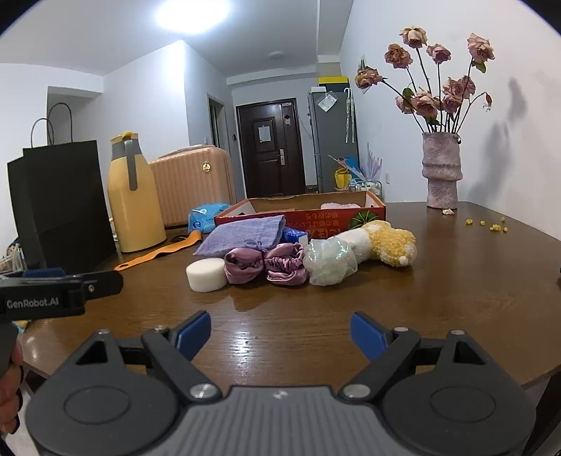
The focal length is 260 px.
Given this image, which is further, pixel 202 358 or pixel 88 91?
pixel 88 91

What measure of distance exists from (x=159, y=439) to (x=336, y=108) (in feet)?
11.299

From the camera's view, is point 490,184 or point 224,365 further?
point 490,184

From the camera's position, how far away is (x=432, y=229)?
513 mm

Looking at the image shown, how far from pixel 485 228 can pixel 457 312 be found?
402mm

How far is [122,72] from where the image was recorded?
2410 mm

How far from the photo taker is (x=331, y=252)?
0.323 meters

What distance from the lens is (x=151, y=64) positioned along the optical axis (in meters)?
2.376

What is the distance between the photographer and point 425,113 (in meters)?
0.523

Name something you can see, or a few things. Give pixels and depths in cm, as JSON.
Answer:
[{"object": "orange cardboard box", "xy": [305, 219], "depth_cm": 47.1}, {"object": "white foam puck", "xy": [205, 274], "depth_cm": 35.3}, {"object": "lilac cloth pouch", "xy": [242, 234], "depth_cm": 39.5}]

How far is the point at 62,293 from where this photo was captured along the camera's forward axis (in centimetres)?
11.9

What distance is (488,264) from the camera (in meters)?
0.325

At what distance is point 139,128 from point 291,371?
3.513 m

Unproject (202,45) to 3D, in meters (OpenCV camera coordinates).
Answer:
(-1.069, -2.813, 2.572)

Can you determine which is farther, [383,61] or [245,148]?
[245,148]

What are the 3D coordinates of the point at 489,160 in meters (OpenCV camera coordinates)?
(0.701, -0.316, 0.631)

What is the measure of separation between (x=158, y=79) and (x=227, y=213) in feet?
10.368

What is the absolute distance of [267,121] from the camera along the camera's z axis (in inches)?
179.80
